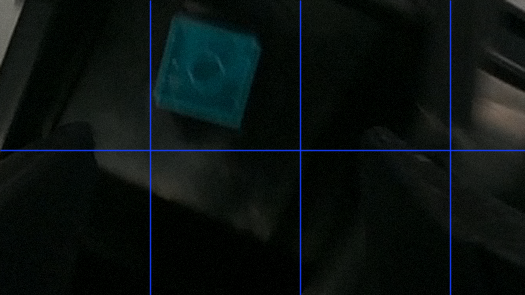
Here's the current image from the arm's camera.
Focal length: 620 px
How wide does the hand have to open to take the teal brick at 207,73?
1.3 inches
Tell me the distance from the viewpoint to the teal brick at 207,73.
8.9 inches
